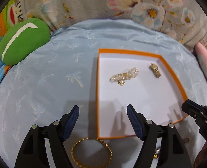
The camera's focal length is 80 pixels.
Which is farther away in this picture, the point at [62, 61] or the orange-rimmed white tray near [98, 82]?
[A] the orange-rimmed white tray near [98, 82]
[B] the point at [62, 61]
[B]
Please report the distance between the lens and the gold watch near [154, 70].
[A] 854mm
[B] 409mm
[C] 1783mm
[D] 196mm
[D]
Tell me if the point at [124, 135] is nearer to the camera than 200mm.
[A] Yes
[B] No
[A]
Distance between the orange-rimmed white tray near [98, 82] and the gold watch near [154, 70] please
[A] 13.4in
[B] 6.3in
[B]
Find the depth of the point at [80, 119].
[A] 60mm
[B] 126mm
[B]
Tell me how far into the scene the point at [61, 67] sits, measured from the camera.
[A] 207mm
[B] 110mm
[A]
